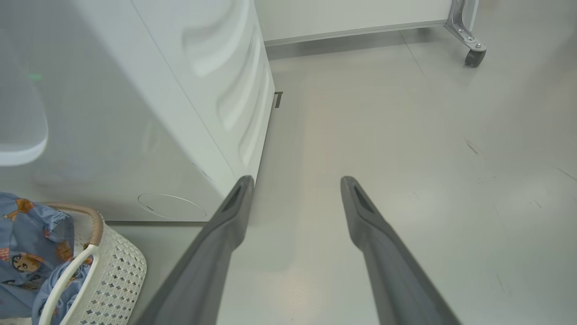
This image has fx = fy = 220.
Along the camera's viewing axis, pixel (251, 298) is 14.2 in out.
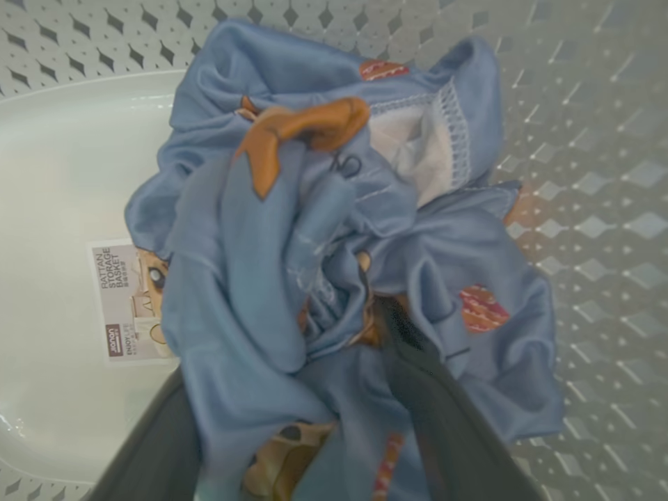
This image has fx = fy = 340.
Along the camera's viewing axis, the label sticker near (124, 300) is 5.9 in out.
